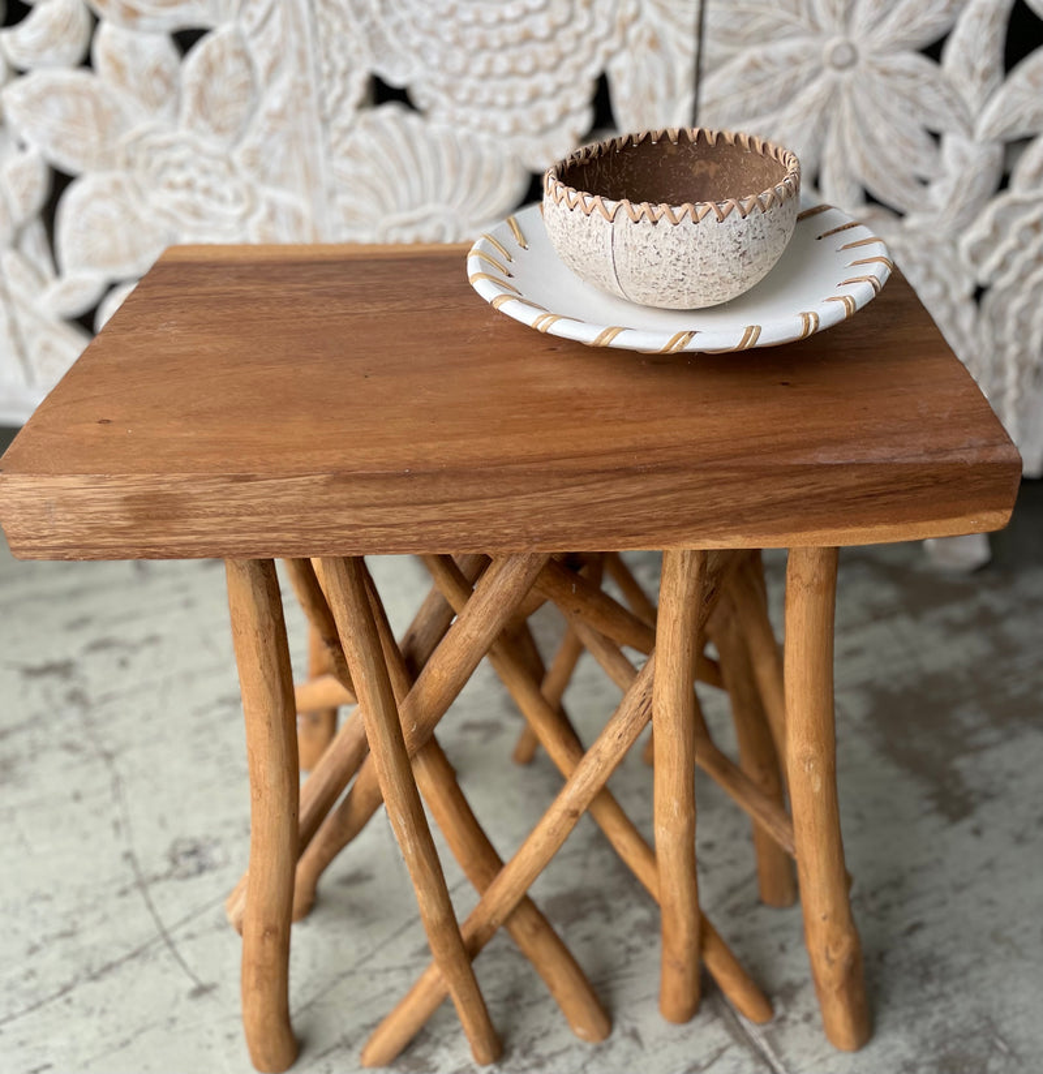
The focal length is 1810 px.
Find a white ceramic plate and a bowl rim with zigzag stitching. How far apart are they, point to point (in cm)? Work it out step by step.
White ceramic plate: at (741, 322), depth ~ 104.5 cm
Bowl rim with zigzag stitching: at (674, 207), depth ~ 101.2 cm
Gap across the image ~ 7.3 cm
Depth gap = 104.5 - 101.2 = 3.3 cm
Total distance = sqrt(gap across the image**2 + depth gap**2) = sqrt(7.3**2 + 3.3**2) = 8.0 cm
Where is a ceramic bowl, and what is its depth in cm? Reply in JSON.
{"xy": [673, 214], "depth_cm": 99.9}
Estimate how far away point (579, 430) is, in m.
1.01
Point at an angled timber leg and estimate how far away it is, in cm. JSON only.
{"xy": [404, 797], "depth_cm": 113.1}
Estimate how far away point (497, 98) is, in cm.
160.3
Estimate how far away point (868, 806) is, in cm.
146.1
